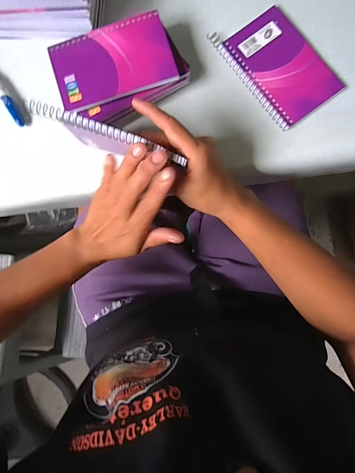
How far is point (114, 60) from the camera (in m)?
0.33
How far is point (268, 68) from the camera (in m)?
0.34
